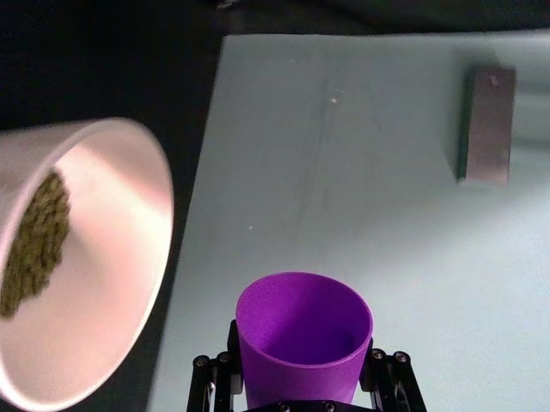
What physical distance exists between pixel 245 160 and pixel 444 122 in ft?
1.502

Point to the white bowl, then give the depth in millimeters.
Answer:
[130, 284], 220 millimeters

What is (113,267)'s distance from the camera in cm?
22.1

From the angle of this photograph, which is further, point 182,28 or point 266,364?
point 182,28

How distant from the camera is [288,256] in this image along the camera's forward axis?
2.440ft

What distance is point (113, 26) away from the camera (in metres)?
0.257

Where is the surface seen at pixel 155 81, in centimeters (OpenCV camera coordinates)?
(-11.7, -12.3, 33.0)

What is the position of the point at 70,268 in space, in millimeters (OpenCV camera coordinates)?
(-131, 40, 215)

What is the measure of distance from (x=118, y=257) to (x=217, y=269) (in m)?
0.540

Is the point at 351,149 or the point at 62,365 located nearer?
the point at 62,365

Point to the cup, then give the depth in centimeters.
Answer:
[302,340], 16.2 centimeters

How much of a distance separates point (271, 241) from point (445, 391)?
471mm

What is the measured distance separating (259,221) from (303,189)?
12.1cm

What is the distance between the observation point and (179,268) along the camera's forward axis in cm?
76.0

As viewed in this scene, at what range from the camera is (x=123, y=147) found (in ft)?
0.594

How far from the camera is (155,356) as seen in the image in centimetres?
41.7

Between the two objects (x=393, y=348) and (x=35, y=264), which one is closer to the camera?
(x=35, y=264)

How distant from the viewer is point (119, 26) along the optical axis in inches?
10.40

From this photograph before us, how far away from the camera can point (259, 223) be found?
2.484ft
